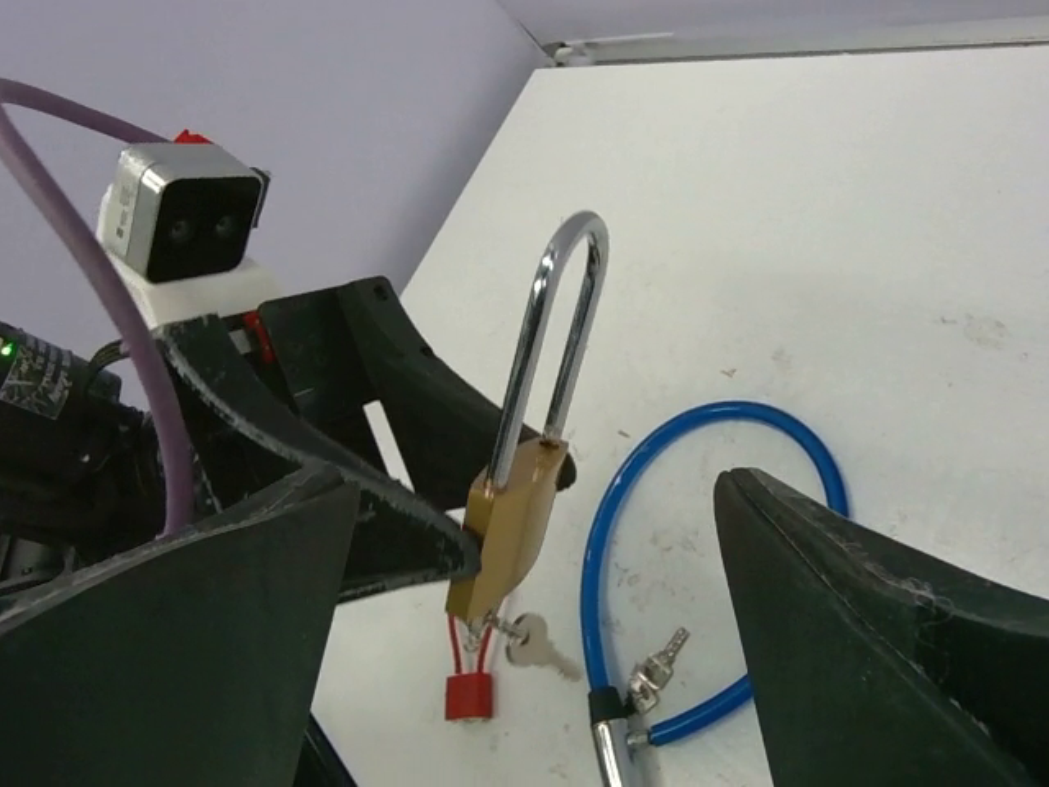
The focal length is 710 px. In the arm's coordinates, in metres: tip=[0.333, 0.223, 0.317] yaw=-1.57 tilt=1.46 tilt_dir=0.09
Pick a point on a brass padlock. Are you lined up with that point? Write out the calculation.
Brass padlock: at (513, 487)
Going straight down, the gripper lands at: (911, 685)
Gap right in the picture ≈ -0.045 m
Gap up in the picture ≈ 0.028 m
Picture right, in the arm's axes = (cos(yaw), sin(yaw)) = (cos(-1.57), sin(-1.57)) = (0.001, -1.000)
Picture up, in the arm's axes = (-sin(yaw), cos(yaw)) = (1.000, 0.001)
Move = gap right × picture right + gap up × picture up = -0.045 × (0.001, -1.000) + 0.028 × (1.000, 0.001) = (0.028, 0.045) m
Goal = tip + move = (0.333, 0.223) + (0.028, 0.045) = (0.361, 0.268) m
Distance to move = √(0.028² + 0.045²) = 0.053 m
Lined up (within 0.02 m)? 0.053 ≥ 0.02, so no
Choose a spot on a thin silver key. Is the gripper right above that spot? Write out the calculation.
Thin silver key: at (528, 651)
Going straight down, the gripper lands at: (911, 685)
Gap right in the picture ≈ -0.251 m
Gap up in the picture ≈ 0.050 m
Picture right, in the arm's axes = (cos(yaw), sin(yaw)) = (cos(-1.57), sin(-1.57)) = (0.001, -1.000)
Picture up, in the arm's axes = (-sin(yaw), cos(yaw)) = (1.000, 0.001)
Move = gap right × picture right + gap up × picture up = -0.251 × (0.001, -1.000) + 0.050 × (1.000, 0.001) = (0.050, 0.251) m
Goal = tip + move = (0.333, 0.223) + (0.050, 0.251) = (0.383, 0.474) m
Distance to move = √(0.050² + 0.251²) = 0.256 m
Lined up (within 0.02 m)? 0.256 ≥ 0.02, so no
